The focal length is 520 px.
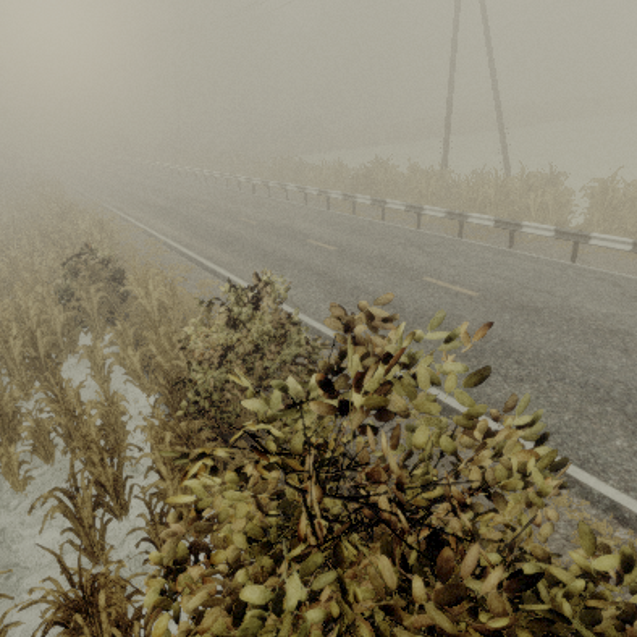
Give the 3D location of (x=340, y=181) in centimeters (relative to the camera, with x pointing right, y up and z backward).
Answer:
(85, 645, -2617)

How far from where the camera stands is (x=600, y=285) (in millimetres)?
13179

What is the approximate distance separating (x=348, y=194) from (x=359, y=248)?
6.03 meters

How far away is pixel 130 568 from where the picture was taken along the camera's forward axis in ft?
20.7

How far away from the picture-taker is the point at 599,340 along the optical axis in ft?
34.2

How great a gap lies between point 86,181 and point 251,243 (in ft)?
104

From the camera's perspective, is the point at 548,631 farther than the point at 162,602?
No

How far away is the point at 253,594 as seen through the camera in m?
2.43

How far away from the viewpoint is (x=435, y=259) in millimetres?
15763

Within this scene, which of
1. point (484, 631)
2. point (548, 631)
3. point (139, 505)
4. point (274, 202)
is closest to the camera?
point (484, 631)

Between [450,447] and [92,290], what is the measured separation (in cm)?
1129

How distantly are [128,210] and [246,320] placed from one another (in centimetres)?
2363

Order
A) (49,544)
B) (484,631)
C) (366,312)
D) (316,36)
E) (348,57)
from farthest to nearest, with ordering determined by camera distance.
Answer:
(316,36) → (348,57) → (49,544) → (366,312) → (484,631)

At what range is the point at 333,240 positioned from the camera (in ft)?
61.2

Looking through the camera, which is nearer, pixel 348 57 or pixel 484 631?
pixel 484 631

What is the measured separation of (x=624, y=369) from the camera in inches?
370

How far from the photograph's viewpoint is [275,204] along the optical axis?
26159 millimetres

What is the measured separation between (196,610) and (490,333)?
29.5 feet

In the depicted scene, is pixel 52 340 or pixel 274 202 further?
pixel 274 202

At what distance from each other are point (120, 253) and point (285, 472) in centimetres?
1954

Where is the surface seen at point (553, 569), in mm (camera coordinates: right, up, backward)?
(1239, -1355, -2860)

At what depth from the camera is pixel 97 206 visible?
32262mm
